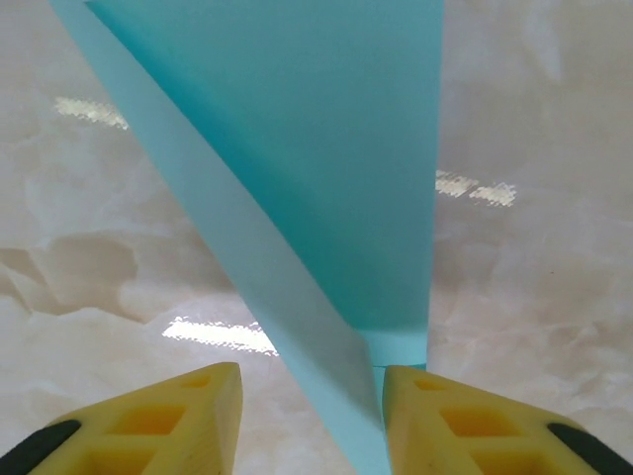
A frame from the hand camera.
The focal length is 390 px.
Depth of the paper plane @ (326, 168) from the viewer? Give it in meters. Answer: 0.106
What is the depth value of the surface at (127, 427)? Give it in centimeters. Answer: 6.8
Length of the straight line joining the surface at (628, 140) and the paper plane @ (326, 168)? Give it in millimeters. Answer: 84
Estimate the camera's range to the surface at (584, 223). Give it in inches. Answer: 4.4
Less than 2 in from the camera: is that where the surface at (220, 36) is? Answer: nope
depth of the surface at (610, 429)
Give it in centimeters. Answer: 13.5
